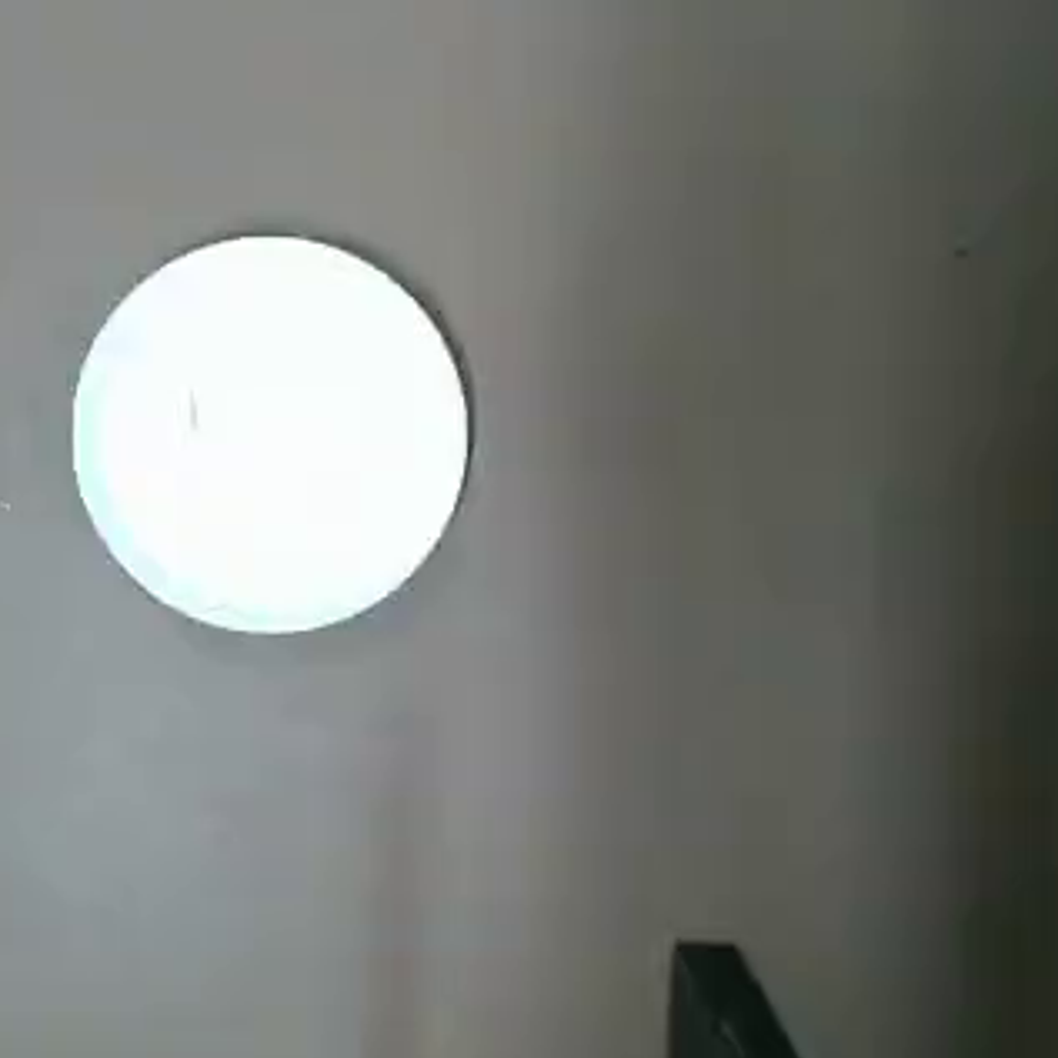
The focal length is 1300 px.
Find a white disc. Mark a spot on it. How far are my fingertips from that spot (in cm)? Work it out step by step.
Where the fingertips would meet: pixel (297, 962), depth ≈ 15.6 cm
White disc: pixel (268, 415), depth ≈ 61.6 cm
Forward = object depth − fingertip depth = 61.6 − 15.6 = 46.0 cm
Right of the fingertips ≈ -3.8 cm
Down from the fingertips ≈ -11.1 cm
Distance = √(forward² + right² + down²) = √(46.0² + (-3.8)² + (-11.1)²) = 47.5 cm
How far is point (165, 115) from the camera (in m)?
0.610
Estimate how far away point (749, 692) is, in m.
0.631
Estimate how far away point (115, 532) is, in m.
0.615
